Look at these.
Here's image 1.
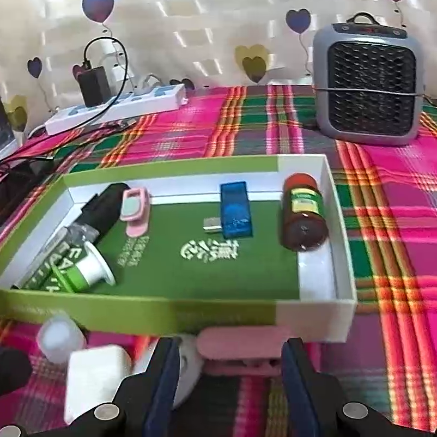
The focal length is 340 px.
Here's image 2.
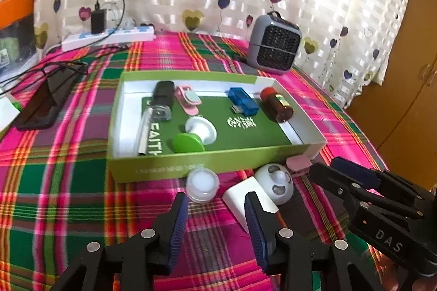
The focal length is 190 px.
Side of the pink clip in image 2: right.
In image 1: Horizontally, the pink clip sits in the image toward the left.
